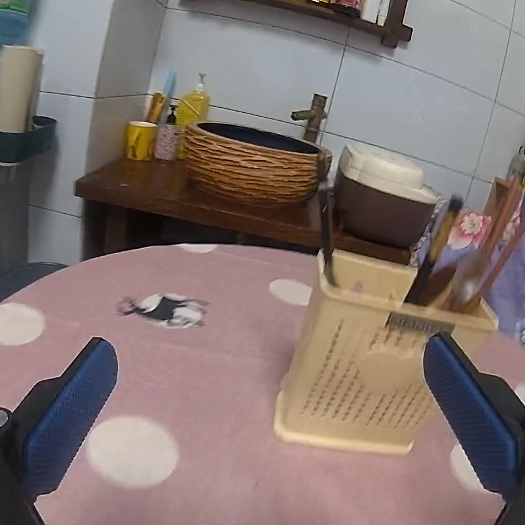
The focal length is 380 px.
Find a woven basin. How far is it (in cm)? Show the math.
Location: (239, 163)
Opposite edges: (185, 152), (317, 179)
Apparent span = sqrt((317 - 185)**2 + (179 - 152)**2) = 135 px
True span ~ 31.8 cm
Distance = focal length * true span / apparent span = 380 * 31.8 / 135 = 89.5 cm
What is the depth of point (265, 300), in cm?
51.6
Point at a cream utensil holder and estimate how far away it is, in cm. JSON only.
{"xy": [354, 391], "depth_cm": 27.4}
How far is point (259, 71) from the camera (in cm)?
115.0
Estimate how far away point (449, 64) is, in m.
1.137
